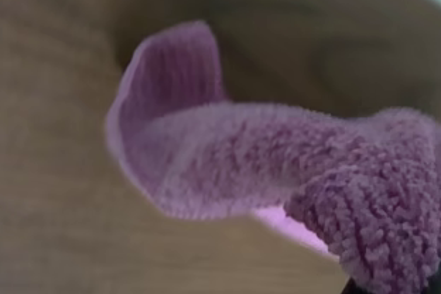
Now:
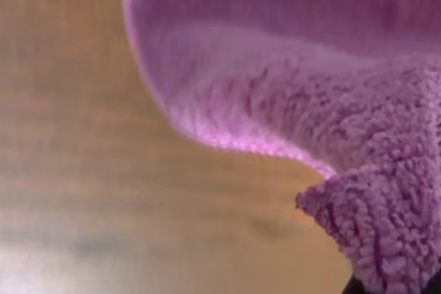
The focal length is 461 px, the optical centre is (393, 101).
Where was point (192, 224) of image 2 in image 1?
out of view
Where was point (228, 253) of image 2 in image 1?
out of view
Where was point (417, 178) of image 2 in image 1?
on the gripper
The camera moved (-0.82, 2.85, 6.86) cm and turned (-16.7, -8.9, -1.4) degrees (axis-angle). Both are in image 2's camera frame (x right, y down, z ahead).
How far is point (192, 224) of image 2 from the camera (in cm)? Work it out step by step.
Match in image 1: out of view, so can't triangulate
Depth ≈ 23.3 cm
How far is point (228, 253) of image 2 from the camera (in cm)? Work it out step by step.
Match in image 1: out of view, so can't triangulate
Depth ≈ 24.8 cm
